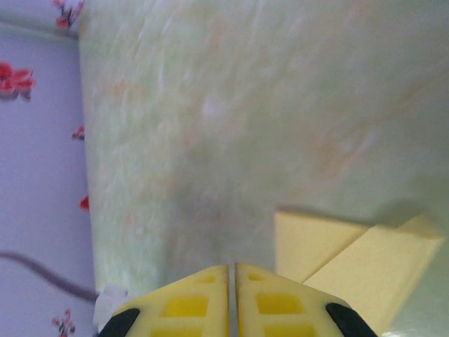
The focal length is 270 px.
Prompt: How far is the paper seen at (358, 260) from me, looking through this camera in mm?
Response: 135 millimeters

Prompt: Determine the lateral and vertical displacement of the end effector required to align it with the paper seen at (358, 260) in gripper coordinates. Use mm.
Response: right: 64 millimeters / down: 26 millimeters

